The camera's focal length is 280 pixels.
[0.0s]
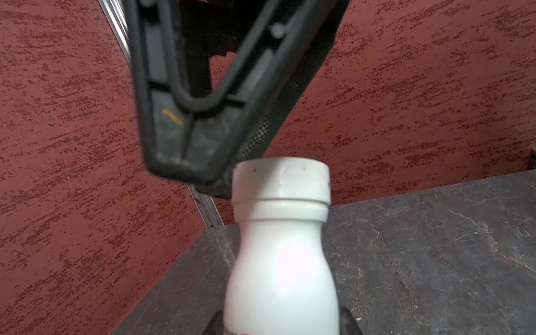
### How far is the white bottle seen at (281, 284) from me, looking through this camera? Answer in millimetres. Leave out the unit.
74

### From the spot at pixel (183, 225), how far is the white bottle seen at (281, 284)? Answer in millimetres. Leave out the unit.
712

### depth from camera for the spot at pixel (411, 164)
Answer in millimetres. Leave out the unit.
575

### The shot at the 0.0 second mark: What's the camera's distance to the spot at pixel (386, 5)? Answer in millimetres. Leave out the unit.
490

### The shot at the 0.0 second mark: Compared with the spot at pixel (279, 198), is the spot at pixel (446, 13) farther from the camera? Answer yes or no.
Yes

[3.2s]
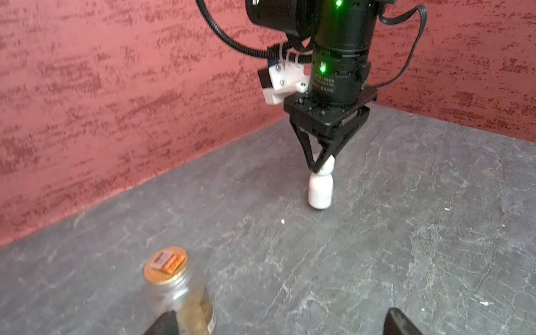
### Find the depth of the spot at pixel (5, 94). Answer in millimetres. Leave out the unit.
425

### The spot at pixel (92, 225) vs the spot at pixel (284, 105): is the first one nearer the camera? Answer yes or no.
No

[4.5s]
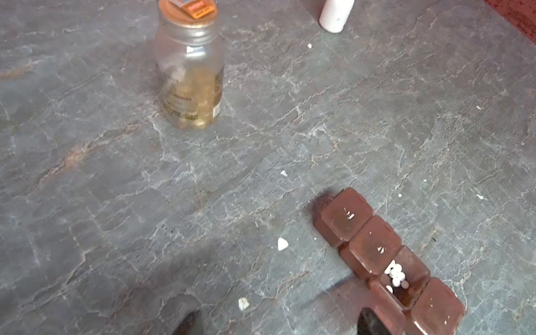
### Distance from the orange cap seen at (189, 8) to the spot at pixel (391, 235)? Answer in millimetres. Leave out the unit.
208

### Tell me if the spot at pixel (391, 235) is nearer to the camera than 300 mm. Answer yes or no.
Yes

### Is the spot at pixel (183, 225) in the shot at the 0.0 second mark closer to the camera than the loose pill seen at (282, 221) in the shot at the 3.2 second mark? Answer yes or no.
No

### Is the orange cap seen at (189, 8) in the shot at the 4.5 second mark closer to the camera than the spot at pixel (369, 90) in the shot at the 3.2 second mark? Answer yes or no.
Yes

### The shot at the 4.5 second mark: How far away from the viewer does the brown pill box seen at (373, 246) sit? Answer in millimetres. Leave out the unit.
208

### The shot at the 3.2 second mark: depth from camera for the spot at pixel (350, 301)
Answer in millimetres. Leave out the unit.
305

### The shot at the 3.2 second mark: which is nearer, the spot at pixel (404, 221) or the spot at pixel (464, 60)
spot at pixel (404, 221)

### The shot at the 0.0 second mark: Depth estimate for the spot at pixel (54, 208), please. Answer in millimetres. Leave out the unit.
505

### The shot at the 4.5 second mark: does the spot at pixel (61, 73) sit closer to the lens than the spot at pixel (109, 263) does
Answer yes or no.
No

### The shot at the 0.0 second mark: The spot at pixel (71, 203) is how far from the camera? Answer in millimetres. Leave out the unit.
530

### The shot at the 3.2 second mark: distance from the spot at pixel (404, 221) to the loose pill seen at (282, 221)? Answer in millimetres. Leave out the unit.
171

